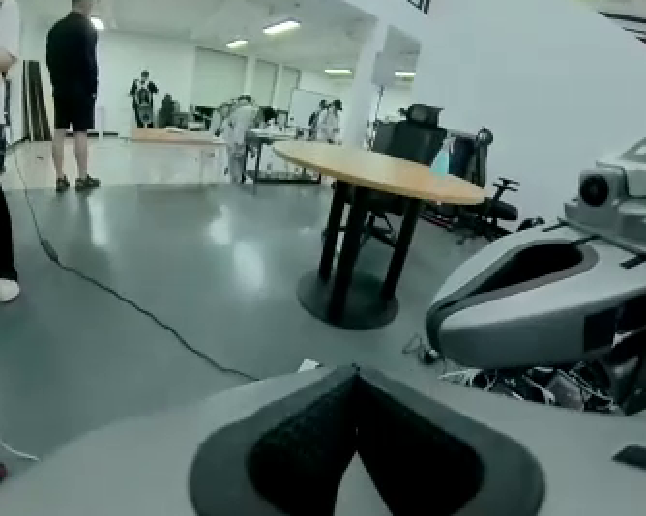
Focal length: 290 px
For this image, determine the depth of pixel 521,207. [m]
~2.8 meters
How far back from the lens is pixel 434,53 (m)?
~3.3 meters
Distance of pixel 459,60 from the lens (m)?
~3.1 meters
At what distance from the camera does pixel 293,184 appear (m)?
~3.7 meters
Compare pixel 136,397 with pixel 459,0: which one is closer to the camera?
pixel 136,397
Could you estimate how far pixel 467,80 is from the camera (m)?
~3.0 meters
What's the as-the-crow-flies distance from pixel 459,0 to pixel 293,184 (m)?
~3.5 meters
